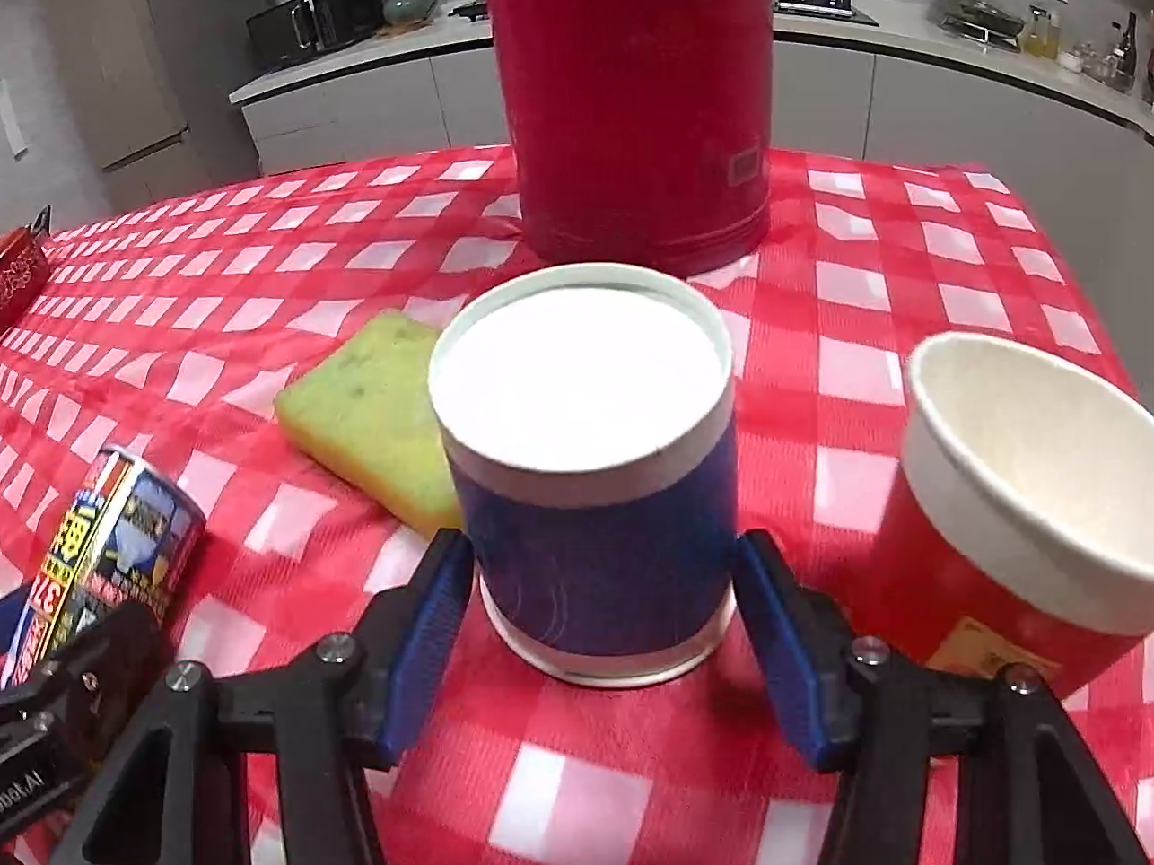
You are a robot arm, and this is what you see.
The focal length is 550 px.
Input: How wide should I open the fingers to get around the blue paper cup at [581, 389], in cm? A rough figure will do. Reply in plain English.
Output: About 5 cm.
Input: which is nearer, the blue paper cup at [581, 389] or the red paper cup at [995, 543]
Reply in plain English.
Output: It looks like the red paper cup is nearer.
